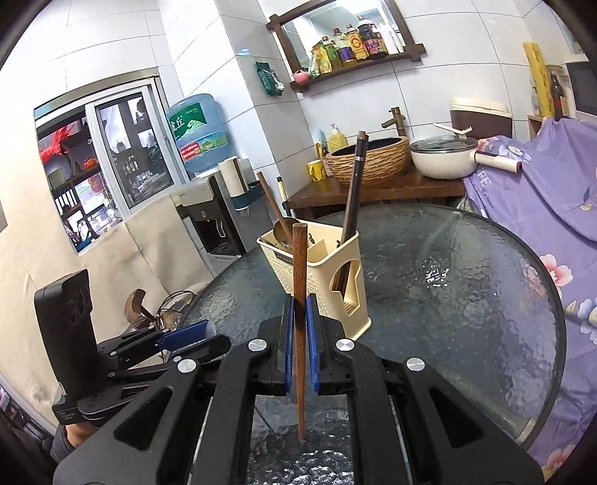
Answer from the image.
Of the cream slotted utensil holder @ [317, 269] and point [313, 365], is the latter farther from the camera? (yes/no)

no

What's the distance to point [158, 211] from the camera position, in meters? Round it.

1.05 m

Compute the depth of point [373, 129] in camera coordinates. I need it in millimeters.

1091 mm

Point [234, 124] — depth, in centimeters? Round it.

104 cm

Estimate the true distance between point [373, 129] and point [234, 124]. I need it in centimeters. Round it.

73 cm

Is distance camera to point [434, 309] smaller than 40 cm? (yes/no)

yes

